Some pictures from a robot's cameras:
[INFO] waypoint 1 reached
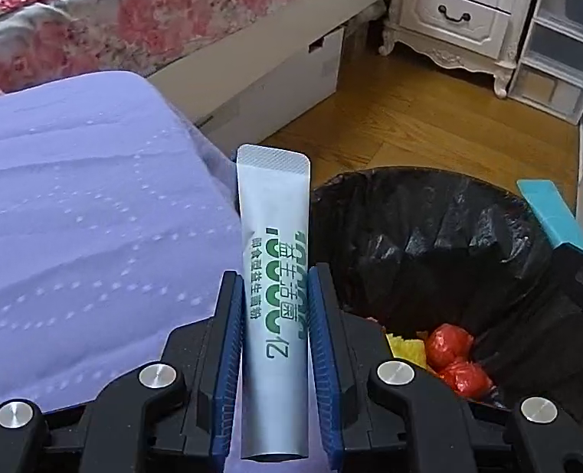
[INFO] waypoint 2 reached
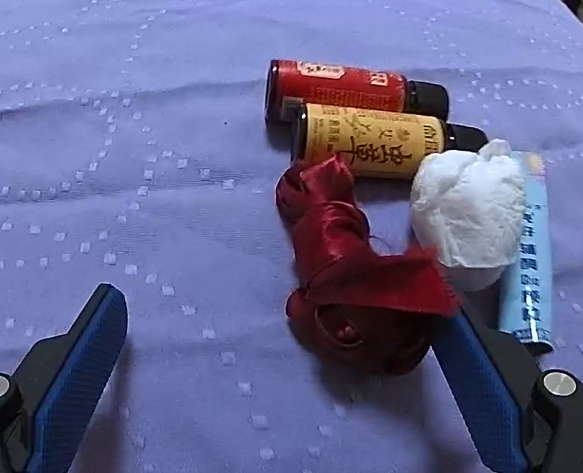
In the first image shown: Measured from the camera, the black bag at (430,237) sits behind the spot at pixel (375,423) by 12.5 inches.
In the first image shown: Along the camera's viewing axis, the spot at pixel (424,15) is 61.0 inches out.
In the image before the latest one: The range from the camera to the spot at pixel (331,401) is 3.0 inches.
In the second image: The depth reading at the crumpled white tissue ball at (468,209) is 4.7 inches.
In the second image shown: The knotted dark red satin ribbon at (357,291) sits 4.4 inches from the camera.
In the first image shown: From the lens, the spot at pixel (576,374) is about 11.8 inches away.
